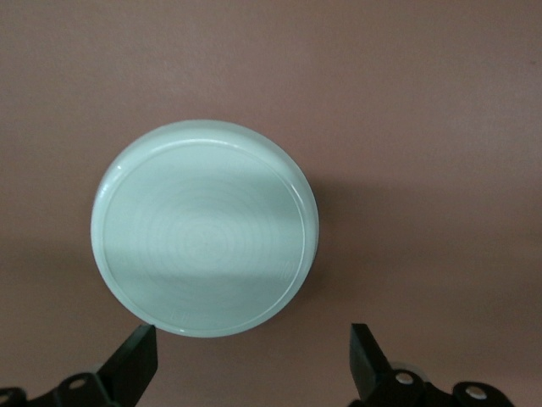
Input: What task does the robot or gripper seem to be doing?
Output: It seems to be approaching a round object, perhaps to pick it up.
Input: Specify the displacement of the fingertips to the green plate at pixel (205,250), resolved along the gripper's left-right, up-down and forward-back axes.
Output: left 4.3 cm, up 2.0 cm, forward 9.3 cm
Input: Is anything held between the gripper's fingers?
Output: No, nothing is held between the fingers.
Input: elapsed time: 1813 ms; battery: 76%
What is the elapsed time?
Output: The elapsed time is 1813 ms.
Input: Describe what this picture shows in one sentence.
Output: A round, pale green object like a plate or lid lies on a plain brown surface, with two black gripper fingers at the bottom edge.
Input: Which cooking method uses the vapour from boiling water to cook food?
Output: Steaming uses the vapour from boiling water to cook food.
